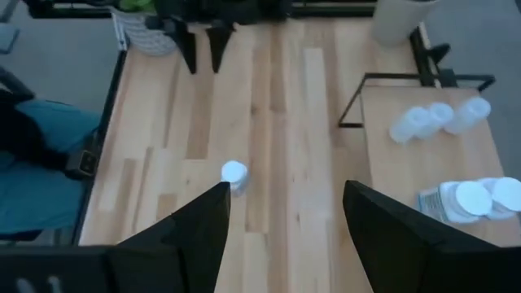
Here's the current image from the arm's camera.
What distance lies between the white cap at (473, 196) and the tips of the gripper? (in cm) 29.3 cm
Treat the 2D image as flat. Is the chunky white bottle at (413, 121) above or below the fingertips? above
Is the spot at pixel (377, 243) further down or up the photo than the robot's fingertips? down
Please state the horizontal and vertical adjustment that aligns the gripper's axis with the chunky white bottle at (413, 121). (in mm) 192 mm right and 36 mm down
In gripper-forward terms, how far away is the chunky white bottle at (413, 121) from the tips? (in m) 0.254 m
